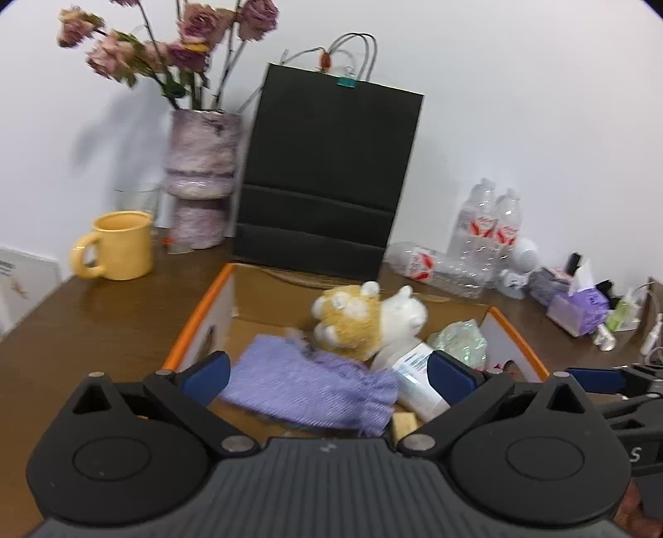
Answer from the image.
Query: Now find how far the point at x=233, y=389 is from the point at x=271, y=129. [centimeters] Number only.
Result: 37.9
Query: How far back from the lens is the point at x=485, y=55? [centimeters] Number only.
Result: 45.6
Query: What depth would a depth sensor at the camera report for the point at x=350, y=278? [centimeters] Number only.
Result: 53.2
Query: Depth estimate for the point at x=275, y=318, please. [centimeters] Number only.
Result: 35.9
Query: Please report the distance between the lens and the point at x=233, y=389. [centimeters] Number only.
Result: 20.6
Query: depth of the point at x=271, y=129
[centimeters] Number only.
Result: 42.9
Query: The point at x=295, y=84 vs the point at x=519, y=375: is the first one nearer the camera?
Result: Nope.
